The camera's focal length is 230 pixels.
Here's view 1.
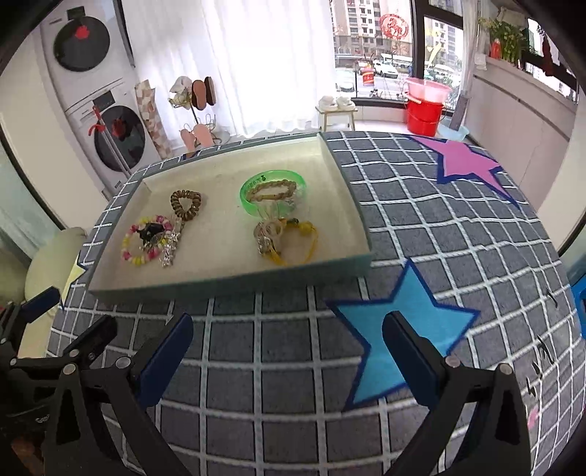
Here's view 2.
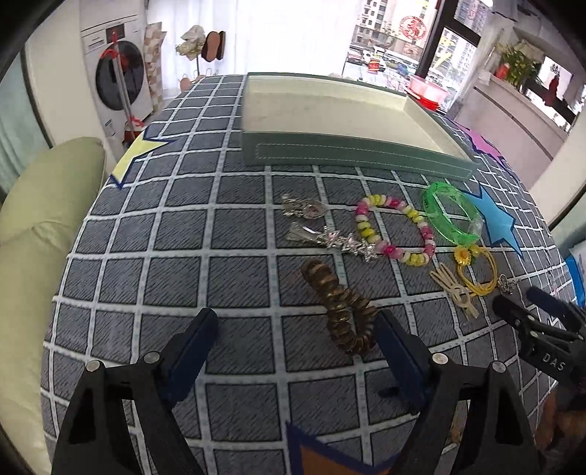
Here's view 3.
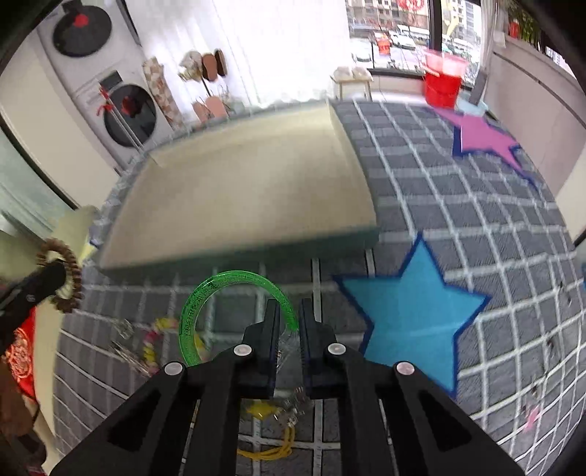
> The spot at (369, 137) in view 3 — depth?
The spot at (369, 137) in view 3 sits about 245 mm away.
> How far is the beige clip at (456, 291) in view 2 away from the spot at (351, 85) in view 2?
Looks like 341 mm.
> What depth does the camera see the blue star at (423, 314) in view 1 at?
Estimated at 149 mm.
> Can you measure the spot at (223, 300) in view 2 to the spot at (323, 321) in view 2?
Roughly 59 mm.
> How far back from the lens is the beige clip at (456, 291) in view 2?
140 mm.
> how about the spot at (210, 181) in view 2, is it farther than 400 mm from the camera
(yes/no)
No.
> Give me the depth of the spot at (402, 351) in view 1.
Estimated at 80 mm.
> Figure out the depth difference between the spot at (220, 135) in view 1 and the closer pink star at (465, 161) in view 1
My estimate is 1407 mm.
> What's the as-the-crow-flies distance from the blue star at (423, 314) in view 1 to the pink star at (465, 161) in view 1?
~295 mm
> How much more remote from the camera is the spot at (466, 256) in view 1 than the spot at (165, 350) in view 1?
by 98 mm
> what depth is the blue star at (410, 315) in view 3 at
The camera is 141 mm from the blue star at (410, 315) in view 3.
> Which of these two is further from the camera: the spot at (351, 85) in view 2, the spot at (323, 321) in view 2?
The farther one is the spot at (351, 85) in view 2.
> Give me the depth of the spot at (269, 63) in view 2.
Roughly 1351 mm from the viewpoint.
